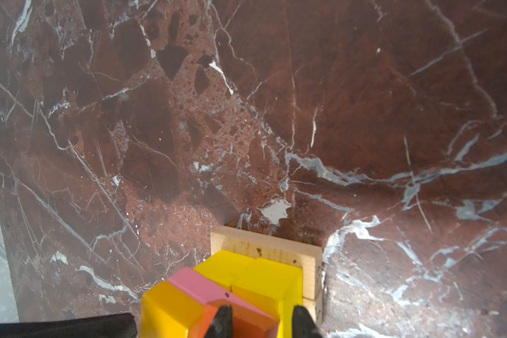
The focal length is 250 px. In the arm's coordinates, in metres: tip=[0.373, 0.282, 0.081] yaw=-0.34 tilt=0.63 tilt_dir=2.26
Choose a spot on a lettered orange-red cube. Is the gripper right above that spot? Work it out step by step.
Lettered orange-red cube: at (254, 326)
Going straight down, the gripper lands at: (307, 257)
Offset right in the picture ~ -0.002 m
Offset up in the picture ~ -0.006 m
Picture right, in the arm's axes = (cos(yaw), sin(yaw)) = (cos(-0.34), sin(-0.34)) = (0.943, -0.333)
Picture up, in the arm's axes = (-sin(yaw), cos(yaw)) = (0.333, 0.943)
Move = offset right * picture right + offset up * picture up = -0.002 * (0.943, -0.333) + (-0.006) * (0.333, 0.943) = (-0.004, -0.005) m
Goal = tip + move = (0.373, 0.282) + (-0.004, -0.005) = (0.369, 0.277) m
Length of the move = sqrt((-0.004)**2 + (-0.005)**2) = 0.006 m
Lined up (within 0.02 m)? 0.006 < 0.02, so yes
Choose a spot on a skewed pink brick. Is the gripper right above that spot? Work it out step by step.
Skewed pink brick: at (188, 280)
Going straight down, the gripper lands at: (307, 257)
Offset right in the picture ~ -0.049 m
Offset up in the picture ~ -0.007 m
Picture right, in the arm's axes = (cos(yaw), sin(yaw)) = (cos(-0.34), sin(-0.34)) = (0.943, -0.333)
Picture up, in the arm's axes = (-sin(yaw), cos(yaw)) = (0.333, 0.943)
Move = offset right * picture right + offset up * picture up = -0.049 * (0.943, -0.333) + (-0.007) * (0.333, 0.943) = (-0.049, 0.010) m
Goal = tip + move = (0.373, 0.282) + (-0.049, 0.010) = (0.324, 0.292) m
Length of the move = sqrt((-0.049)**2 + 0.010**2) = 0.050 m
Lined up (within 0.02 m)? 0.050 >= 0.02, so no
